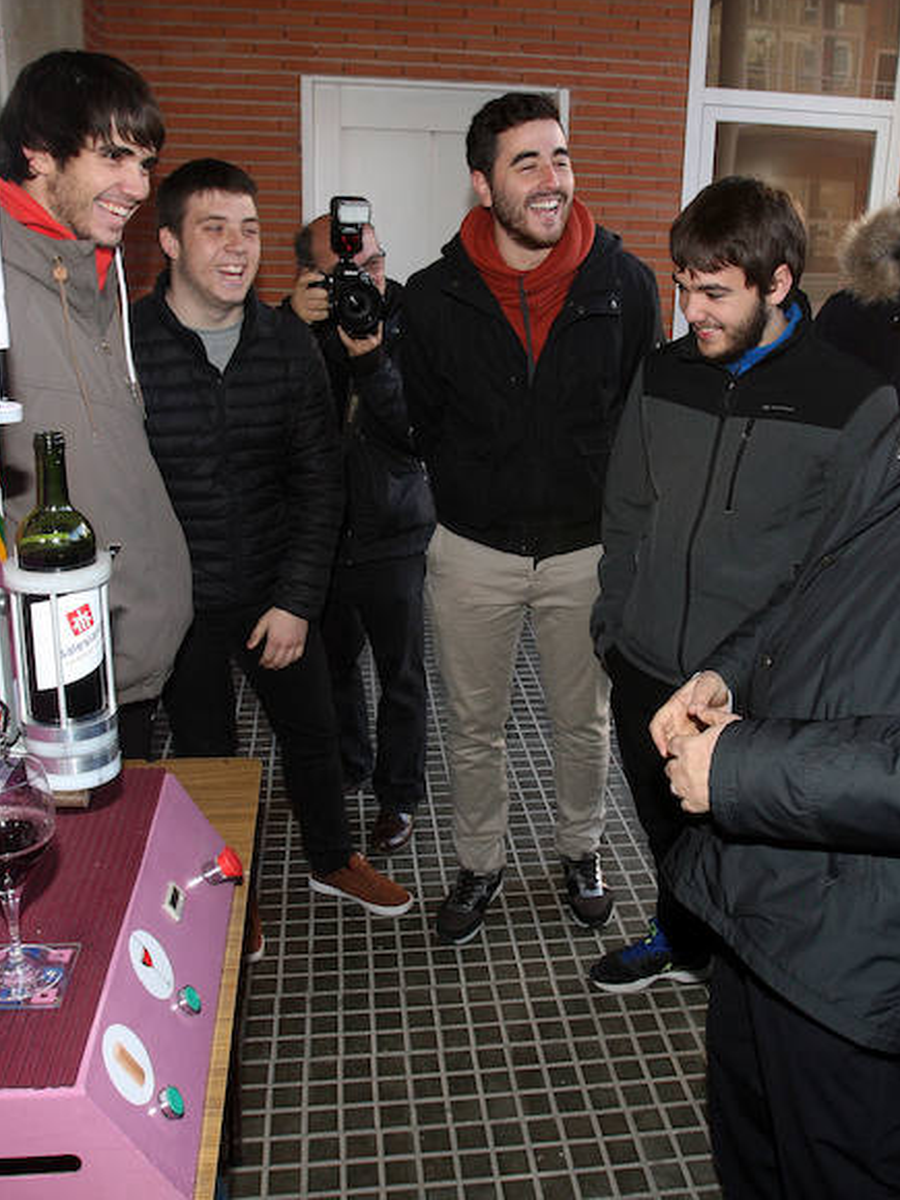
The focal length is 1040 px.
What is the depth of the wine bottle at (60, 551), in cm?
107.0
